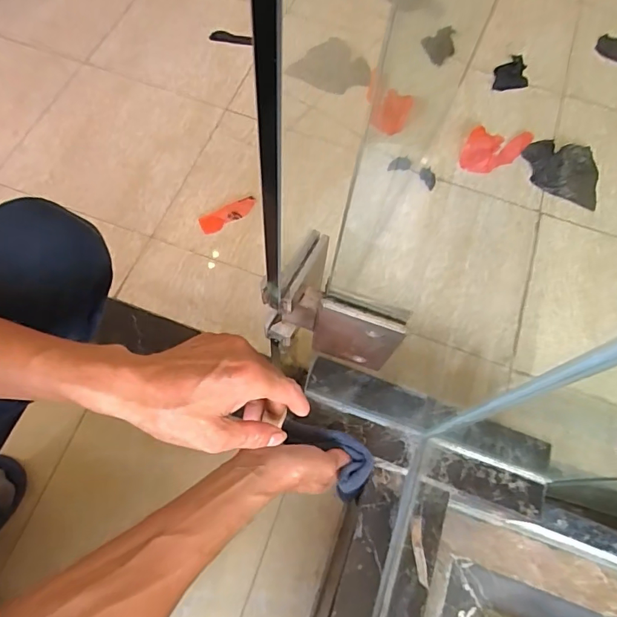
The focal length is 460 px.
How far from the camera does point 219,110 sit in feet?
2.77

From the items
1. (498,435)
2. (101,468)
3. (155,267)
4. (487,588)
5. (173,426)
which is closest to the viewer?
(173,426)

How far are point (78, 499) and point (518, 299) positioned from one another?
2.335ft

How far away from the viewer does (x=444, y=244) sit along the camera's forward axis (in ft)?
2.48

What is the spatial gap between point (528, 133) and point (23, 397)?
2.893 ft

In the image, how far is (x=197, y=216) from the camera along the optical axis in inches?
29.77

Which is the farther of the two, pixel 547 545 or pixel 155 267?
pixel 155 267

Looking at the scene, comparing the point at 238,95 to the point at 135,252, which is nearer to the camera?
the point at 135,252

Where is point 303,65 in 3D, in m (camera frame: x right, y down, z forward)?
(-0.010, -0.479, 0.904)

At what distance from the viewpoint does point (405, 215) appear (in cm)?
77.2

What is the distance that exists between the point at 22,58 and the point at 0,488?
77.5 cm

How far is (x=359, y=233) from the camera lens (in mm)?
759

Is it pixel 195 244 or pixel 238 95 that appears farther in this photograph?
pixel 238 95

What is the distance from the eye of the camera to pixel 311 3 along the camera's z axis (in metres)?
0.96

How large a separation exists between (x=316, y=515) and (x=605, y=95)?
0.95m

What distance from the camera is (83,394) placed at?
298 mm

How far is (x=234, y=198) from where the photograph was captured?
773mm

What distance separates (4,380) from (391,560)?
0.40m

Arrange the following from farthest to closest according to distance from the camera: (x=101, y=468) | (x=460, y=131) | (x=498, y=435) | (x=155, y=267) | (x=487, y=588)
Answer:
(x=460, y=131), (x=155, y=267), (x=101, y=468), (x=487, y=588), (x=498, y=435)

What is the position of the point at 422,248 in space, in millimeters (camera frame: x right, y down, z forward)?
(187, -98, 750)

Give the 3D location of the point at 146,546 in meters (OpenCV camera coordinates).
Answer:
(-0.126, 0.185, 0.356)

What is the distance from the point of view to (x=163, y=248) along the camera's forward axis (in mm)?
734

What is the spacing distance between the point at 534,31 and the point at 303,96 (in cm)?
51.1
